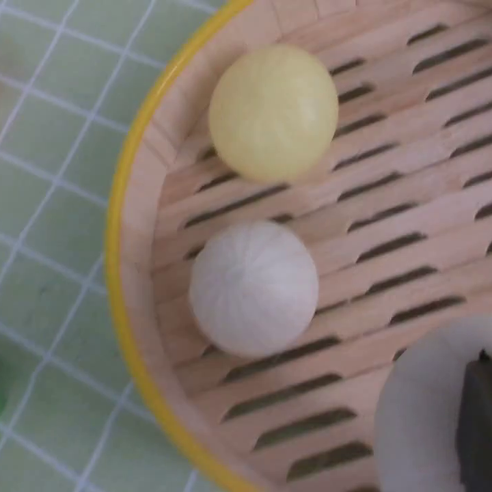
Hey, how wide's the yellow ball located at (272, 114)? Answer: 5.8 cm.
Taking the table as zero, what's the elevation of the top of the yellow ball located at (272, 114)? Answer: 5.9 cm.
